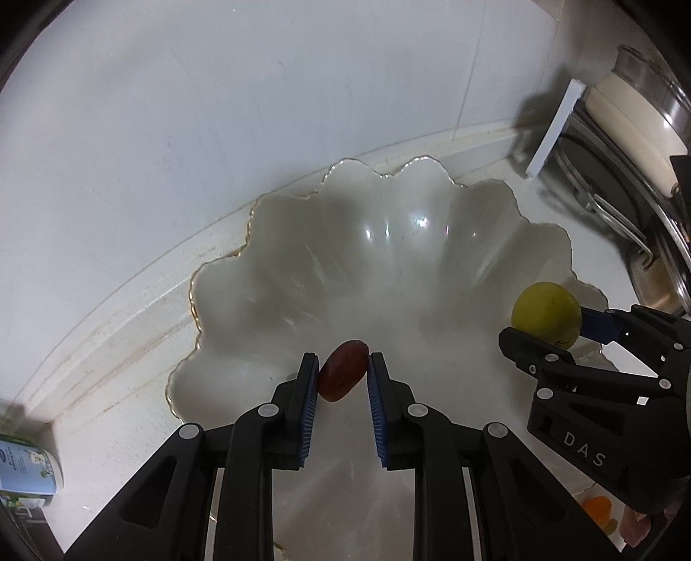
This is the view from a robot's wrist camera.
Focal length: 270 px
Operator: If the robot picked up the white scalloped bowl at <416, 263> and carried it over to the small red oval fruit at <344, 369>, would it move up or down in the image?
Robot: down
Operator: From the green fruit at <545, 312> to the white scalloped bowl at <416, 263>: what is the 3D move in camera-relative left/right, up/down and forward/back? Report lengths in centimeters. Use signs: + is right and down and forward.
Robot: -5.5, -3.4, 8.7
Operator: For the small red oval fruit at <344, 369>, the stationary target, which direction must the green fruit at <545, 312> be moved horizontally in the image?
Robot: left
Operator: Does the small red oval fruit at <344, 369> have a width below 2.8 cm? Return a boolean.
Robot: True
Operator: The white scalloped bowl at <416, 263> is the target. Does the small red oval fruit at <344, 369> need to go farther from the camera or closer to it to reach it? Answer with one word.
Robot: farther
